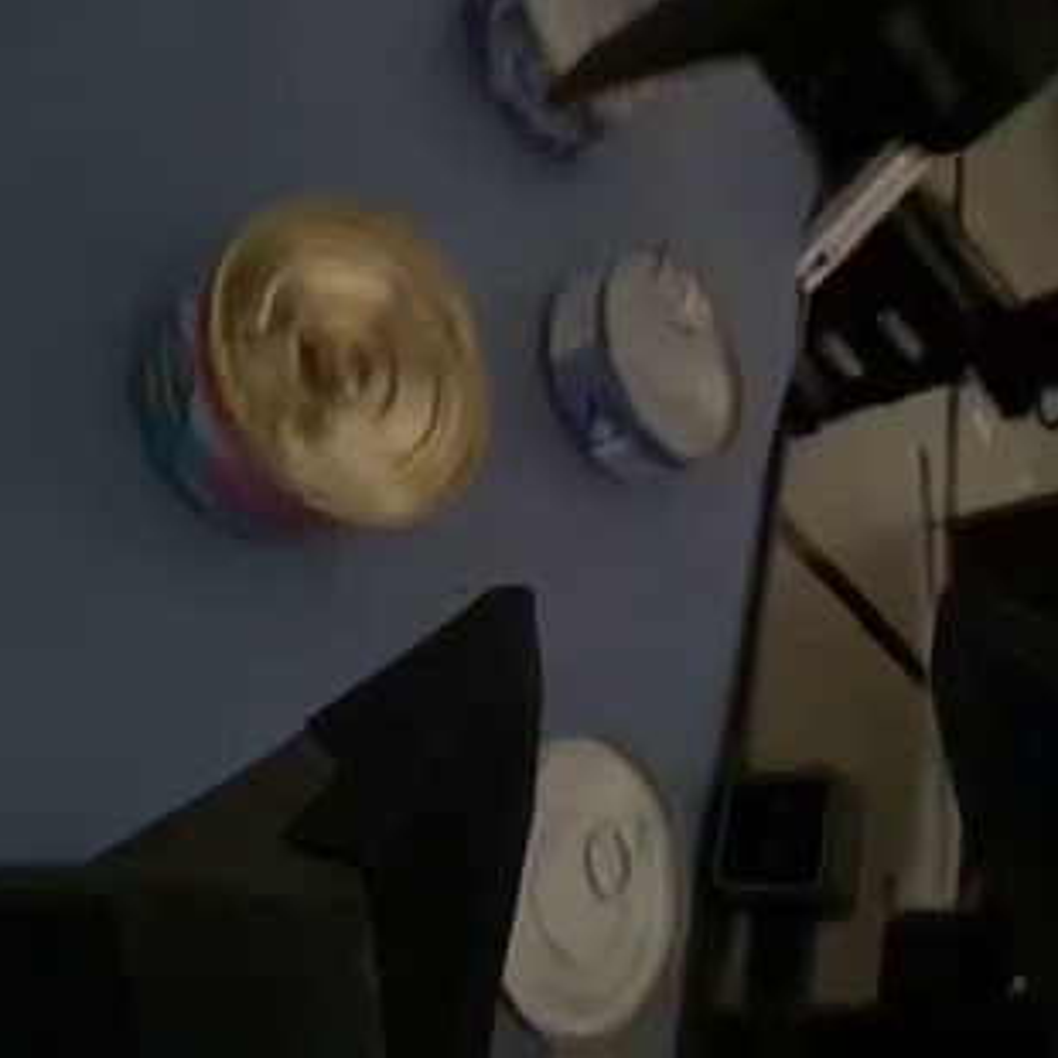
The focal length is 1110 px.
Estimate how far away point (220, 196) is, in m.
0.31
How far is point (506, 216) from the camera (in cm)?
41.2
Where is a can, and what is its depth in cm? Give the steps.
Position in the image: (308, 373)
Edge pixels: (140, 375), (480, 358)
Apparent span = sqrt((480 - 140)^2 + (375 - 358)^2) = 340 px
Real span ≈ 8.6 cm
Distance from the camera = focal length * real span / apparent span = 1110 * 8.6 / 340 = 28.1 cm
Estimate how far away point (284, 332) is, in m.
0.26
